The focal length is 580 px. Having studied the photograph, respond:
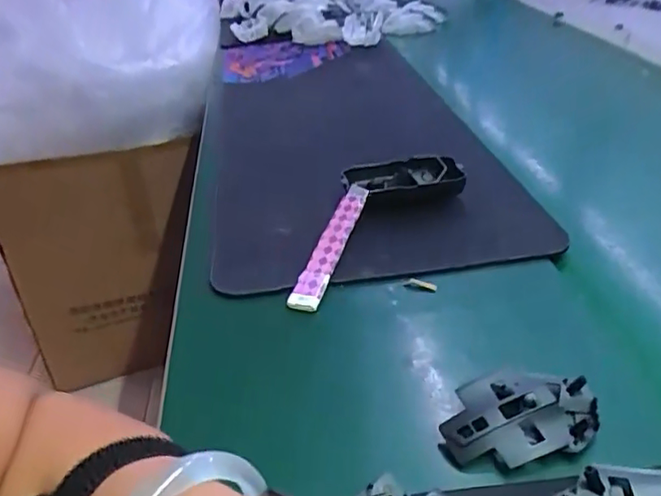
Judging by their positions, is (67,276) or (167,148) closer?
(167,148)

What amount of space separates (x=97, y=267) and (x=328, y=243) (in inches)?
34.56

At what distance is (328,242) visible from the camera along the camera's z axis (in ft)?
1.48

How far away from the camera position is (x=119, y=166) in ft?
3.24

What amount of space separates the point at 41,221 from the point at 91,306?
239 mm

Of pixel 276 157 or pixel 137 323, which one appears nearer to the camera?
pixel 276 157

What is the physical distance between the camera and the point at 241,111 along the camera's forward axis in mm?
1003

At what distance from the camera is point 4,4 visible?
2.871 feet

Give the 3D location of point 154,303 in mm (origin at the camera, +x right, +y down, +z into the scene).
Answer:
(-378, 119, 1241)

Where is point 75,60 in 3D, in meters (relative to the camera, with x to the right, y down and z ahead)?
(-0.366, -0.269, 0.830)

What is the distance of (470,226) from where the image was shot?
0.52m

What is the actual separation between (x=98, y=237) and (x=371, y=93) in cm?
61.0

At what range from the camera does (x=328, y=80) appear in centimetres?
79.5

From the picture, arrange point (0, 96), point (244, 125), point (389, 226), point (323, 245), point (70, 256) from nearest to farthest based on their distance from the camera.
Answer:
point (323, 245)
point (389, 226)
point (0, 96)
point (244, 125)
point (70, 256)

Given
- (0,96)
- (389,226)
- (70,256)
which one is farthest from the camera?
(70,256)

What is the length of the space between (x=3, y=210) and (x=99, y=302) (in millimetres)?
270

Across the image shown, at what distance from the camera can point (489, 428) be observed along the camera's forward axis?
310mm

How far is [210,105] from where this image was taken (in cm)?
106.4

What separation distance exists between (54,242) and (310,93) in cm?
64.5

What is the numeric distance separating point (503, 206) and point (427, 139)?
1.846 feet

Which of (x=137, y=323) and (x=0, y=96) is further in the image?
(x=137, y=323)

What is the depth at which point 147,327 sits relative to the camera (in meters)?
1.29

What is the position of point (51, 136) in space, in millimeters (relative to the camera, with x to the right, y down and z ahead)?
(-444, -178, 921)
